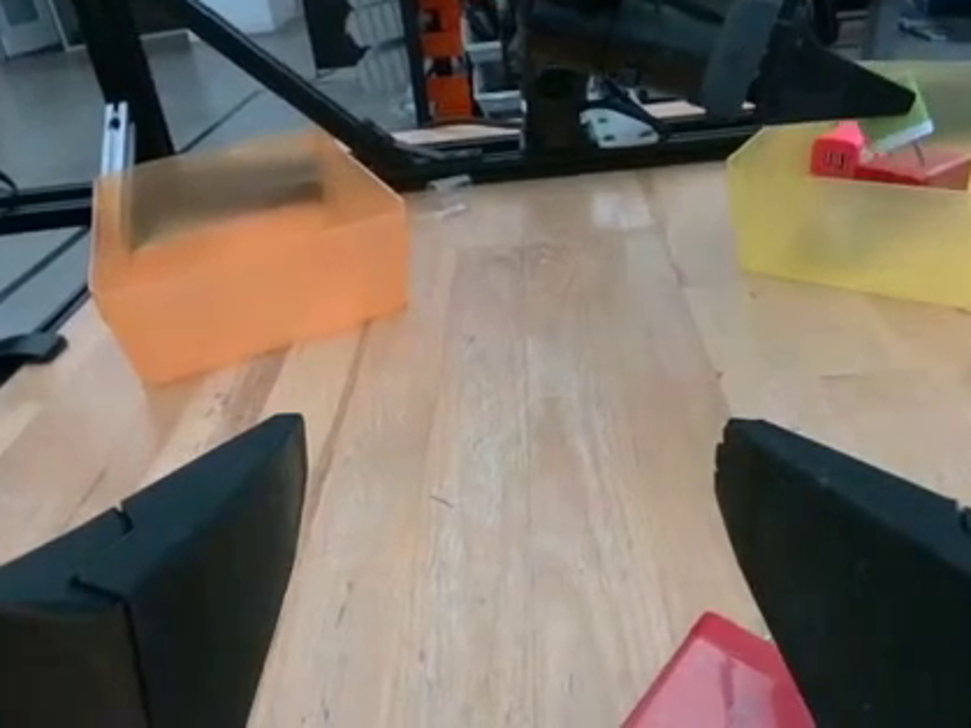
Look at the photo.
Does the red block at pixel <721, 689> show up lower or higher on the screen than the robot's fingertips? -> lower
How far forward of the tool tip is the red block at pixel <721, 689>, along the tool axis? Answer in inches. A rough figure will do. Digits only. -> 3
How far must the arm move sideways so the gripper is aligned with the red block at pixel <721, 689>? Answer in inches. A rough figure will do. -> right 3
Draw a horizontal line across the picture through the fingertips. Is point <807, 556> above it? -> no
